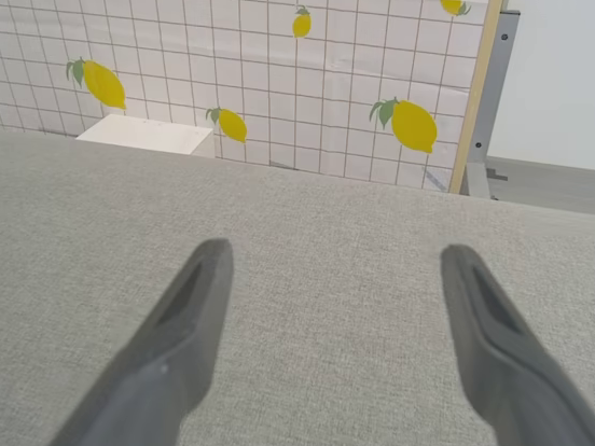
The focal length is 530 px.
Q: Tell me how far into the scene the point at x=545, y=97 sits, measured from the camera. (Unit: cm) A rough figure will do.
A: Approx. 94 cm
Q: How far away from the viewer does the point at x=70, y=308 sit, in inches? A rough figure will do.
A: Approx. 12 in
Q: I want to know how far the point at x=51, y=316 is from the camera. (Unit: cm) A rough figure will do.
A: Approx. 29 cm
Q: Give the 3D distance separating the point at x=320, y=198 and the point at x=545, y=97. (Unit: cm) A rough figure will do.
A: Approx. 73 cm
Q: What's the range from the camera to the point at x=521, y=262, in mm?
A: Approx. 346 mm
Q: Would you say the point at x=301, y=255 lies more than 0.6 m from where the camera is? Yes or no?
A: No
